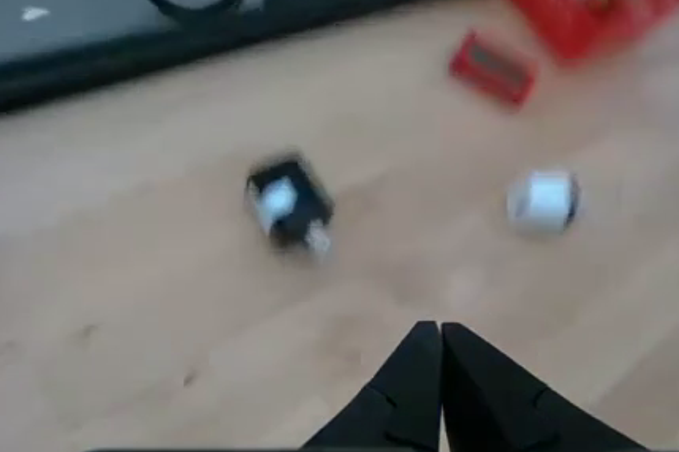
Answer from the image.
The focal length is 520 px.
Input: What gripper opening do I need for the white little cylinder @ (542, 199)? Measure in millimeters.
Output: Around 44 millimeters across.
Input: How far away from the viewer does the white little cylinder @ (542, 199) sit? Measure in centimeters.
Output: Maybe 31.5 centimeters.
